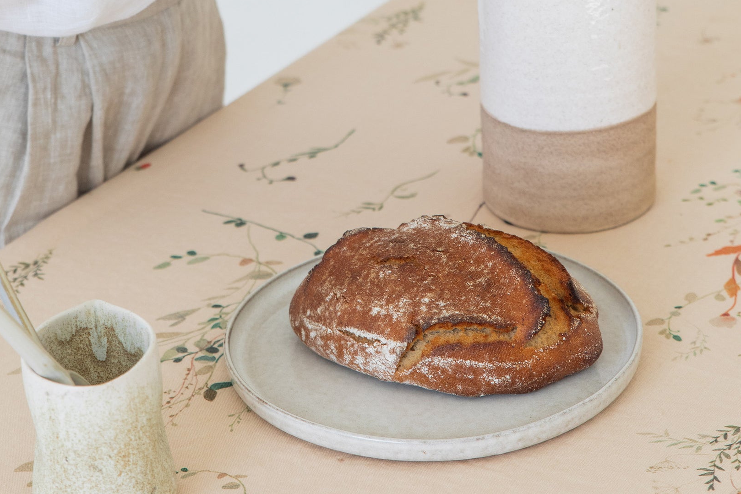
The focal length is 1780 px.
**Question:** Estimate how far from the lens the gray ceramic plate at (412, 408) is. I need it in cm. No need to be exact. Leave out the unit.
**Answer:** 109

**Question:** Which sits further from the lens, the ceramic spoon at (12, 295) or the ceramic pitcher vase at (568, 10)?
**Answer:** ceramic pitcher vase

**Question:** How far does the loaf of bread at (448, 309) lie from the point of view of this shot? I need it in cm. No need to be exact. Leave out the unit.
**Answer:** 109

